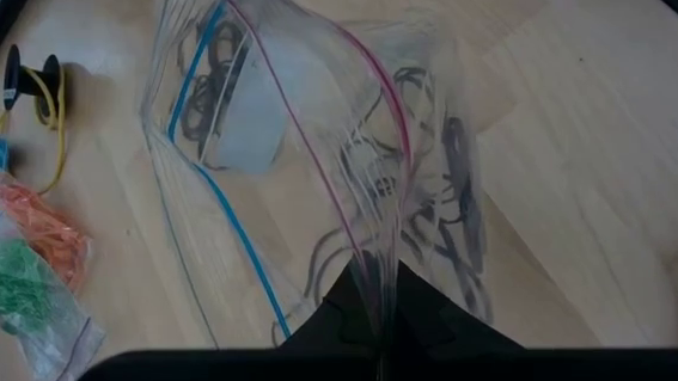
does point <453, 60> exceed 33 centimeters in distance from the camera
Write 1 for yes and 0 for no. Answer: 0
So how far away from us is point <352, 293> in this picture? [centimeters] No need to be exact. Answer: 8 centimeters.
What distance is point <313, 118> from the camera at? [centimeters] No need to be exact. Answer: 26 centimeters.
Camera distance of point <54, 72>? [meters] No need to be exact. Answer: 0.41 meters.
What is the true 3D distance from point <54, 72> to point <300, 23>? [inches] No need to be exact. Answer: 12 inches.
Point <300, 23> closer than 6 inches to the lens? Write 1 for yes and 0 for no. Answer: 0
